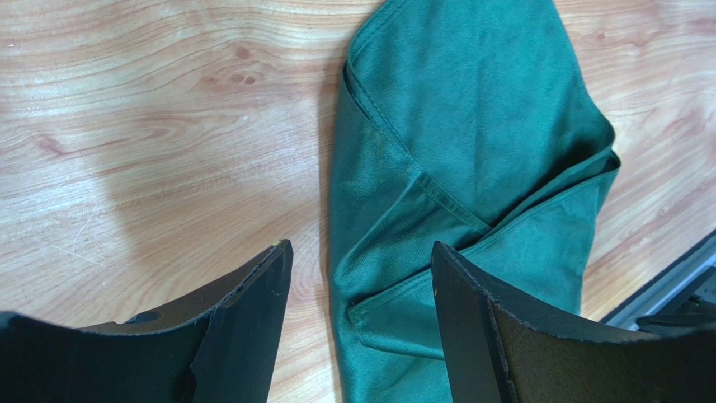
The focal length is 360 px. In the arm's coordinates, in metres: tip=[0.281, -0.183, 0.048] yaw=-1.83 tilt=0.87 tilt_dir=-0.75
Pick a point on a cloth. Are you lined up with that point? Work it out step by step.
Cloth: pixel (476, 167)
Spot straight below the gripper: (320, 231)
Offset right in the image ≈ 0.107 m
Offset up in the image ≈ 0.033 m
Image right, in the arm's axes = (cos(yaw), sin(yaw)) = (cos(-1.83), sin(-1.83)) = (-0.256, -0.967)
Image up, in the arm's axes = (-sin(yaw), cos(yaw)) = (0.967, -0.256)
Move = offset right × image right + offset up × image up = 0.107 × (-0.256, -0.967) + 0.033 × (0.967, -0.256) = (0.005, -0.112) m
Target = tip + move = (0.281, -0.183) + (0.005, -0.112) = (0.286, -0.295) m
Distance to move = √(0.005² + (-0.112)²) = 0.112 m
Lined up (within 0.02 m)? 0.112 ≥ 0.02, so no
